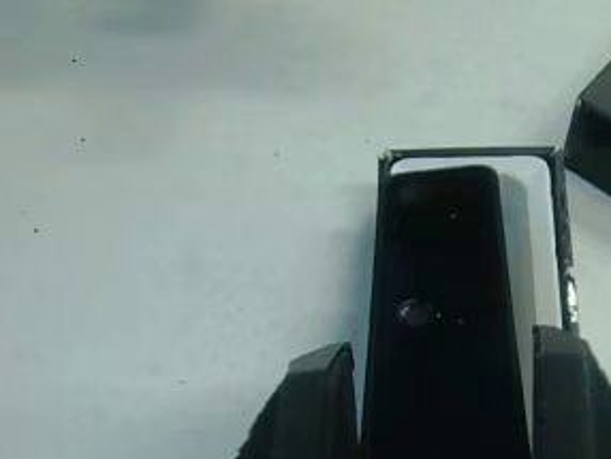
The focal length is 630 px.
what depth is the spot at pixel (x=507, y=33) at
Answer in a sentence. The camera is 216 millimetres from the spot at pixel (x=507, y=33).
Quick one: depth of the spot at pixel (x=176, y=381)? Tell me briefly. Maybe 172 millimetres.
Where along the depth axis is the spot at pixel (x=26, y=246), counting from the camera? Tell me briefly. About 204 millimetres.
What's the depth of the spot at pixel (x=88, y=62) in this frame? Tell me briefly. 239 millimetres from the camera.
